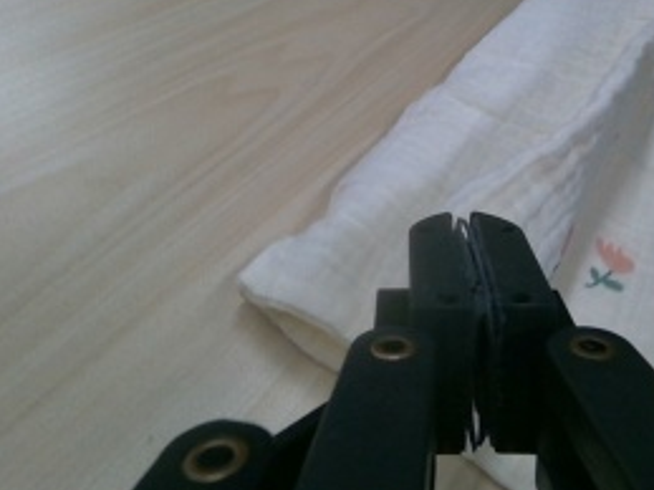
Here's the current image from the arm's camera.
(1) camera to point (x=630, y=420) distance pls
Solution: About 5.4 cm from the camera.
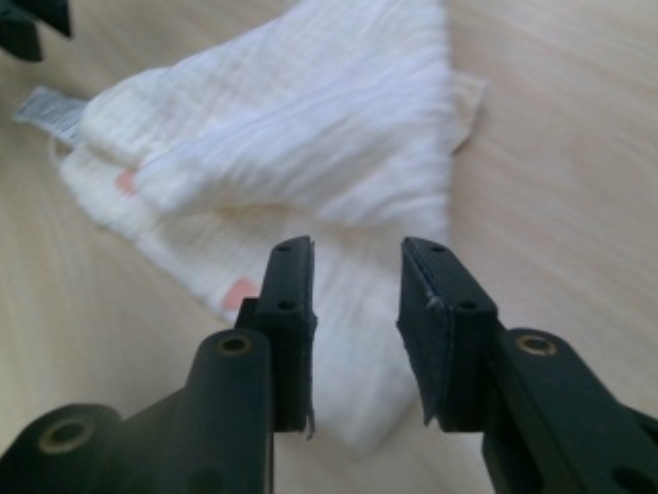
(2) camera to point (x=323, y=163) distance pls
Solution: About 16.7 cm from the camera.
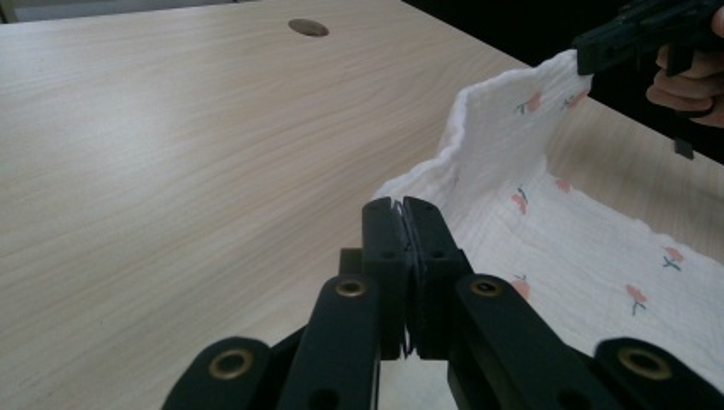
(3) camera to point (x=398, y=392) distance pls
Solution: About 17.5 cm from the camera.
